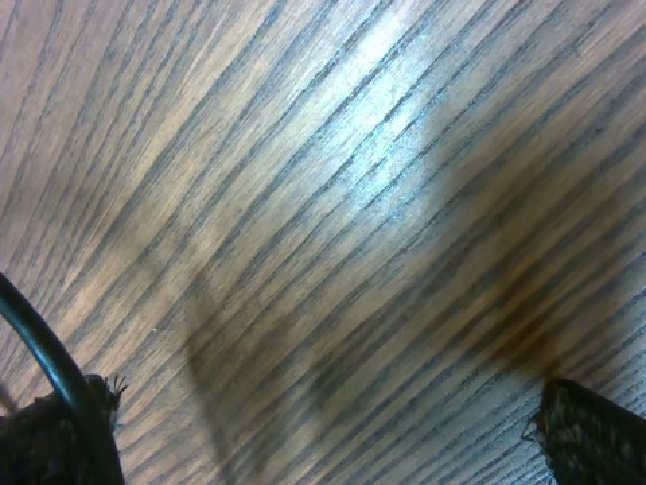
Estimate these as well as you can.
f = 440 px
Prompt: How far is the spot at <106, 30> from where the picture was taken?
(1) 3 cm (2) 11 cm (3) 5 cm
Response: (2) 11 cm

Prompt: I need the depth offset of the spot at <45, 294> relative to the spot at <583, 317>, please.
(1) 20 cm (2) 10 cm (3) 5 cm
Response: (3) 5 cm

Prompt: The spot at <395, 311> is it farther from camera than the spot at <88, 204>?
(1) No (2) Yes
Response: (1) No

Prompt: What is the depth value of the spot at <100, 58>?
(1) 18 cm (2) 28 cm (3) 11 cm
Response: (3) 11 cm

